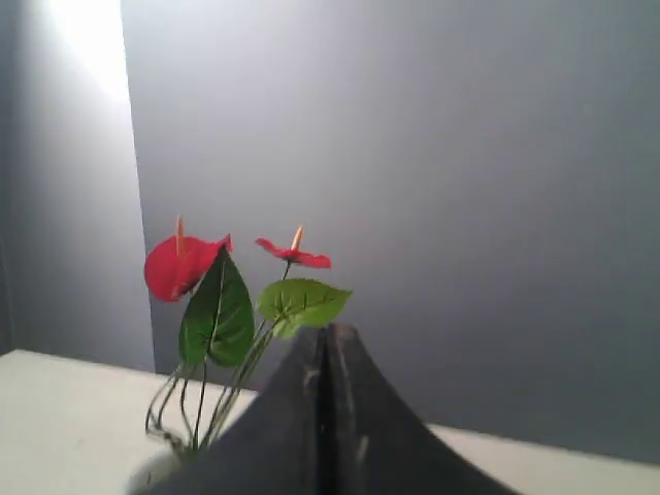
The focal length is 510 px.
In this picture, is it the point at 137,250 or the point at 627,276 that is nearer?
the point at 627,276

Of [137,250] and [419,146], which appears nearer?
[419,146]

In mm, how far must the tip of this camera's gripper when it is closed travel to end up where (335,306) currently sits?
433

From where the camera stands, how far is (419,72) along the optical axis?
0.890 metres

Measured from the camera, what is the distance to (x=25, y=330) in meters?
1.660

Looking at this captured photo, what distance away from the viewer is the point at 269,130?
3.423 ft

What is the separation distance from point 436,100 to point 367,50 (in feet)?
0.512

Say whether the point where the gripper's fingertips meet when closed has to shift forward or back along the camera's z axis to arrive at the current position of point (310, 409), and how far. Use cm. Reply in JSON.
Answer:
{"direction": "back", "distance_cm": 4.0}

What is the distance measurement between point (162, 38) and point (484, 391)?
97.0 cm

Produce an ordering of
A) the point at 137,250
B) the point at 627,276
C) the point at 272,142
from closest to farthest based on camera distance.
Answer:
1. the point at 627,276
2. the point at 272,142
3. the point at 137,250

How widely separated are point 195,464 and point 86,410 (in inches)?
34.55

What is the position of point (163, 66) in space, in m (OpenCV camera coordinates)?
(-0.360, -0.343, 1.115)

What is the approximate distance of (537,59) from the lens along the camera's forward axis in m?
0.811

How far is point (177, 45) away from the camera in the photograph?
3.557ft

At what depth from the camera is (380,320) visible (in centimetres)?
102.7

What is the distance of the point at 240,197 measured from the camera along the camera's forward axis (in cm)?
111.6

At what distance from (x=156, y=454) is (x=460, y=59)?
0.759 metres

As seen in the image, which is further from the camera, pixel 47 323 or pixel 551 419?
pixel 47 323

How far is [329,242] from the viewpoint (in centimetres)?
104.4

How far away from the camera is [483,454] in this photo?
638 millimetres

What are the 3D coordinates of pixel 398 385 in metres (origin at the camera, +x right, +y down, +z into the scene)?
(0.142, 0.327, 1.034)

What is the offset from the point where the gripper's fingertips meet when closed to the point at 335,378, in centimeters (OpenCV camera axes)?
(0.2, -0.4, -2.9)

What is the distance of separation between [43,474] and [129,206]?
761 millimetres

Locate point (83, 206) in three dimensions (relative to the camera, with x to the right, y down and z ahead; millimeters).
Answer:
(-664, -47, 1385)

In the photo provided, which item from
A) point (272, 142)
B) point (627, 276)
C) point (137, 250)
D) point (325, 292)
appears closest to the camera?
point (325, 292)

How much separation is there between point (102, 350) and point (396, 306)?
0.986m

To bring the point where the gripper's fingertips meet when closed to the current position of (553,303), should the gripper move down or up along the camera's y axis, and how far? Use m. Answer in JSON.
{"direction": "down", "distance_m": 0.105}
